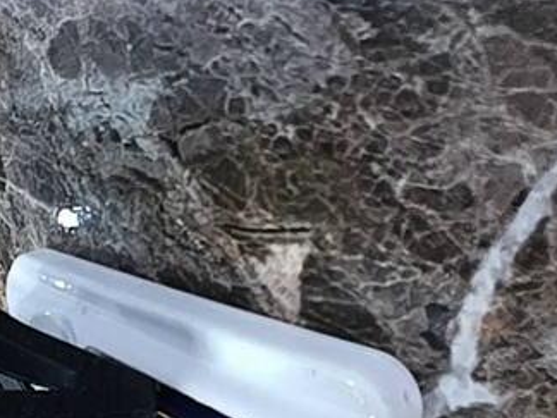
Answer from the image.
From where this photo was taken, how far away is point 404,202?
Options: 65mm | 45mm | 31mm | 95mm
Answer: 95mm
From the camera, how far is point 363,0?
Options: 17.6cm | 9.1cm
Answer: 9.1cm
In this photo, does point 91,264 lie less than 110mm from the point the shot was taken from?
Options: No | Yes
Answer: No
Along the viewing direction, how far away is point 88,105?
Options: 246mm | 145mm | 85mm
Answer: 145mm
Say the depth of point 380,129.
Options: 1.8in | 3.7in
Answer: 3.7in
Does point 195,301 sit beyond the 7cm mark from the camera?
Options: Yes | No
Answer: Yes
